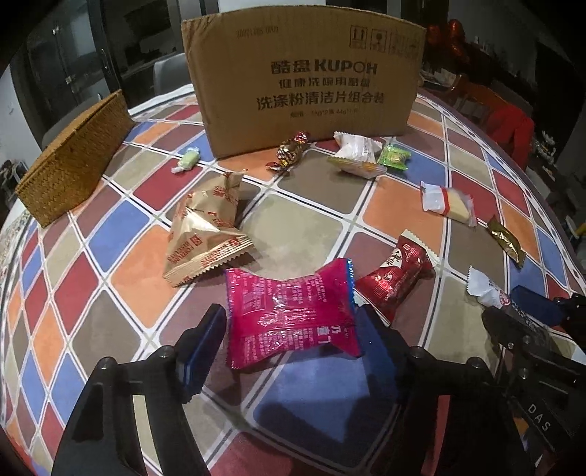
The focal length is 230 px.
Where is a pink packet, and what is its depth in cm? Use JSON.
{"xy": [275, 316], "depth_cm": 10.5}
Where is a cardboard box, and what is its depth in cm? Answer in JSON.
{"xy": [271, 73], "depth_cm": 14.7}
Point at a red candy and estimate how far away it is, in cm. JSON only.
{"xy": [387, 285], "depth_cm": 11.8}
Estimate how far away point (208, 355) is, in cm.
8.5
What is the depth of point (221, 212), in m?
0.137
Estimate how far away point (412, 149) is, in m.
0.220
